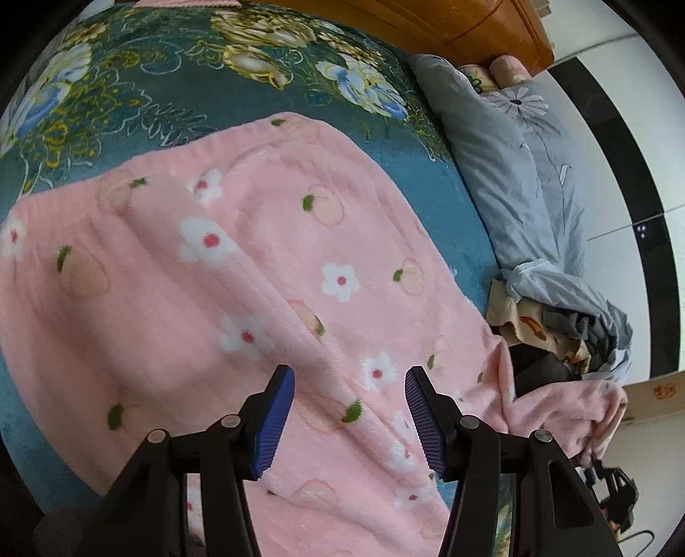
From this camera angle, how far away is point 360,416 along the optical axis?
5.85 inches

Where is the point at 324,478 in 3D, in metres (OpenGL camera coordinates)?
(-0.014, -0.111, -0.138)

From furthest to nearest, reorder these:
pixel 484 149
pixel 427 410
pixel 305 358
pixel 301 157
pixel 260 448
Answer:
pixel 484 149, pixel 301 157, pixel 305 358, pixel 427 410, pixel 260 448

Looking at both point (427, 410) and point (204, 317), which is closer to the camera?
point (427, 410)

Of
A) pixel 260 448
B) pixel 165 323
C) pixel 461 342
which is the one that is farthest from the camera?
pixel 461 342

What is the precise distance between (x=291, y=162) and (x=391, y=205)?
0.366ft

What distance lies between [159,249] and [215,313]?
4.5cm

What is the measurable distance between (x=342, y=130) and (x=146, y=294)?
0.924ft

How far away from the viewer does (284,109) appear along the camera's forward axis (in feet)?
0.76

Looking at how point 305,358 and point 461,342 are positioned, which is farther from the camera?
point 461,342

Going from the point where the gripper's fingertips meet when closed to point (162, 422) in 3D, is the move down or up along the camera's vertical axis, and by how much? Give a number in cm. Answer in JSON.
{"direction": "down", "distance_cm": 2.9}

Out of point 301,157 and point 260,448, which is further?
point 301,157

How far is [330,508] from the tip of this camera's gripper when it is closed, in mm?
103

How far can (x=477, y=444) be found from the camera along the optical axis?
0.209ft

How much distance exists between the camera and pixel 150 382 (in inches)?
3.94

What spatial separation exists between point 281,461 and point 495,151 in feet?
1.84

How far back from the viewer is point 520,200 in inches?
15.92

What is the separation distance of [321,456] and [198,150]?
0.22 m

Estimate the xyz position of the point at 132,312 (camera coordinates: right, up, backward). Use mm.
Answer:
(-107, -6, -100)

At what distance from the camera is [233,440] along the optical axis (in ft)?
0.22

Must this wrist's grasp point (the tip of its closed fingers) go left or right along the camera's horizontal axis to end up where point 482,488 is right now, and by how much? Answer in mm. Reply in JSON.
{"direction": "right", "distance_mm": 34}

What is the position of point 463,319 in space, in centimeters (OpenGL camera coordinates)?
(13.5, -2.3, -28.4)

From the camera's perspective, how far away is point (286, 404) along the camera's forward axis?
10.1cm

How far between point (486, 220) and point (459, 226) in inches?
4.21

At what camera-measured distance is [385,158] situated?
0.996ft

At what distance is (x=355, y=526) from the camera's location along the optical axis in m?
0.14

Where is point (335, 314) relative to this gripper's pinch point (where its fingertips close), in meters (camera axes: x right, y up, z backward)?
(-0.007, 0.024, -0.057)
